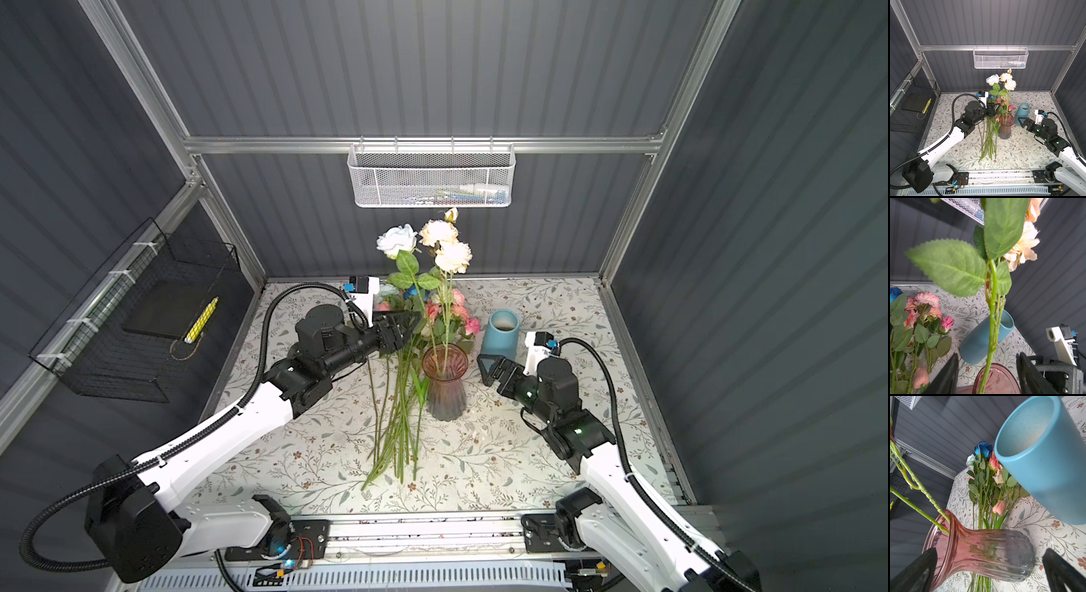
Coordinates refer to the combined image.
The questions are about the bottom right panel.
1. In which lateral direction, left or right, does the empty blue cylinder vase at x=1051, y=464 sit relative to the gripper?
right
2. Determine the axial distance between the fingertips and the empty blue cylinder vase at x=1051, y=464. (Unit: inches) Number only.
1.5
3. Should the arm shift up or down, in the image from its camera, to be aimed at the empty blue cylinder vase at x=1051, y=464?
up
